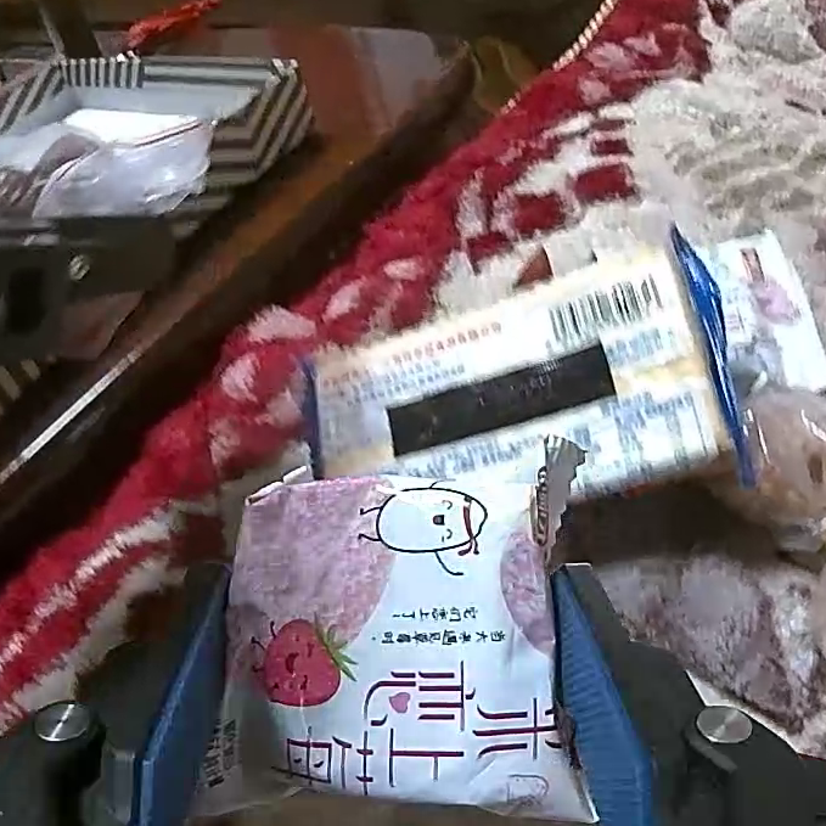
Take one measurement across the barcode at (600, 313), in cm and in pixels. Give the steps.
Physical size ≈ 2.8 cm
Endpoints: (552, 333), (658, 290)
Size in pixels = √((658 − 552)² + (333 − 290)²) = 114 px
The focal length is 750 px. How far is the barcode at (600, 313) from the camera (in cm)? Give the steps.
Distance = focal length × physical size / size in pixels = 750 × 2.8 / 114 = 18.4 cm
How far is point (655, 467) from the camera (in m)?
0.16
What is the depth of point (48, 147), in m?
0.16
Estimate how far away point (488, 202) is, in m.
0.30
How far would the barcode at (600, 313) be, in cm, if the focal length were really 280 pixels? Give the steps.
Distance = focal length × physical size / size in pixels = 280 × 2.8 / 114 = 6.9 cm
